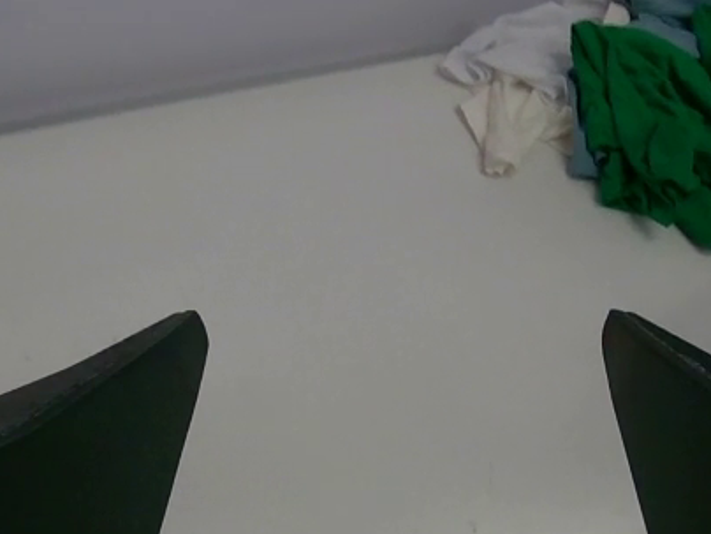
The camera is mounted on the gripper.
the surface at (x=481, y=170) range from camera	0.72 metres
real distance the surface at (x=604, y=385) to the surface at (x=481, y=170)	0.26 metres
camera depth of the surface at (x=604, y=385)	0.59 metres
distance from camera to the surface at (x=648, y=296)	0.65 metres
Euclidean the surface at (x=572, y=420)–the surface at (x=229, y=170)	0.39 metres
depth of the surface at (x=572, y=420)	0.57 metres
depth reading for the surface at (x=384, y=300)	0.62 metres
